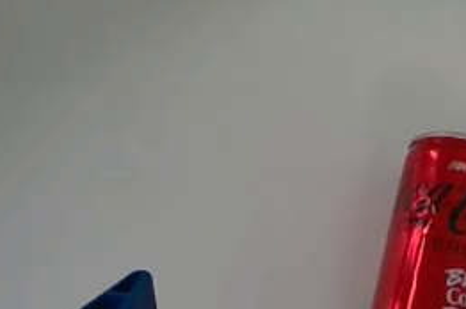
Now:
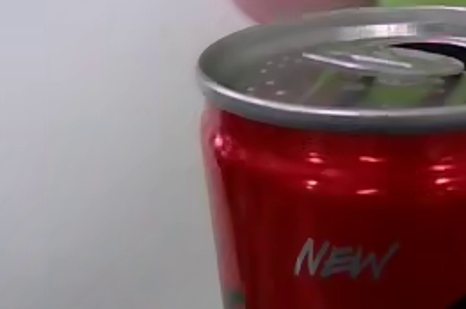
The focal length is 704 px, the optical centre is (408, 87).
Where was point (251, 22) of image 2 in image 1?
out of view
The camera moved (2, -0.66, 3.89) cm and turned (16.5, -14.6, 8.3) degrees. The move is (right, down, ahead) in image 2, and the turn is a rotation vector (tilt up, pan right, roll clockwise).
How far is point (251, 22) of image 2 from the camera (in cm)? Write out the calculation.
In image 1: out of view, so can't triangulate
Depth ≈ 46.5 cm
